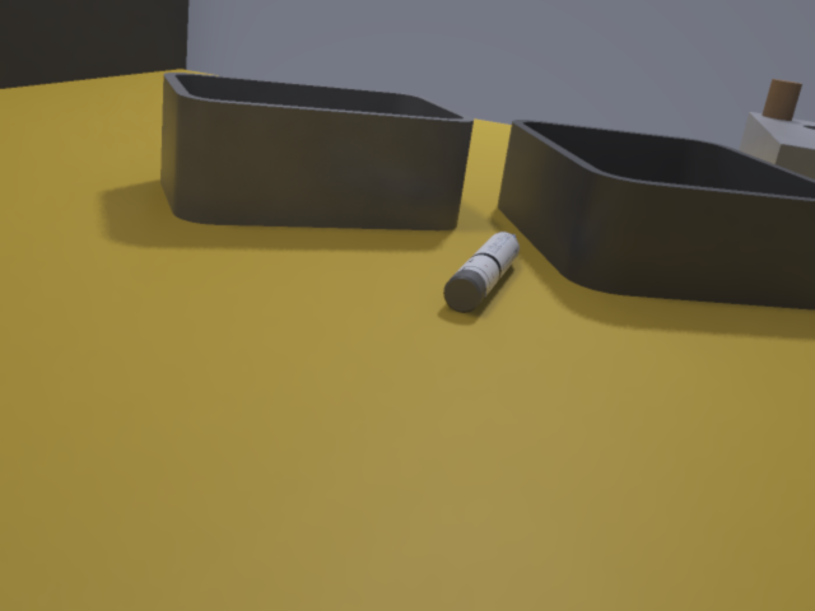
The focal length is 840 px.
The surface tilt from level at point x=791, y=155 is 90 deg.
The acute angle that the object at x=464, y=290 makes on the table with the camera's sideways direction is 72 deg.
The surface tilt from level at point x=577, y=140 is 90 deg.
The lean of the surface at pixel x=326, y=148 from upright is 0 deg.
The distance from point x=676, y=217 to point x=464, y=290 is 111 mm.
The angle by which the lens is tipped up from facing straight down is 69 deg.
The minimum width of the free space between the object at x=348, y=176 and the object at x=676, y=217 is 35 mm.
